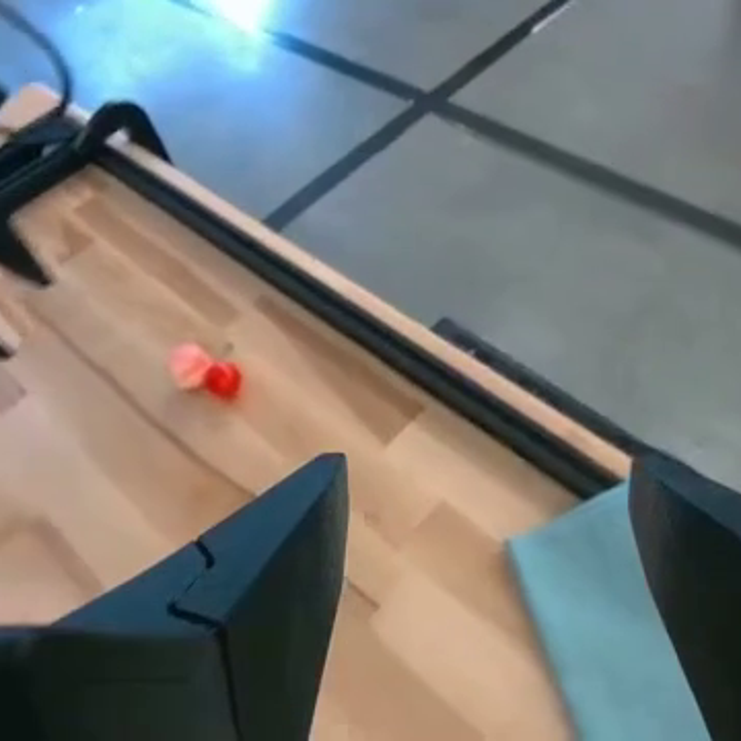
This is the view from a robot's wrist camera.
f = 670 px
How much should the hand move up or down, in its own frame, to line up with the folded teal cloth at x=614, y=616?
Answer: It's 0.197 m down.
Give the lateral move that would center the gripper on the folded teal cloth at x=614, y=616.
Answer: Something like 0.081 m to the right.
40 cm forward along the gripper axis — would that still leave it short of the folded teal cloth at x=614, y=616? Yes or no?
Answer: no
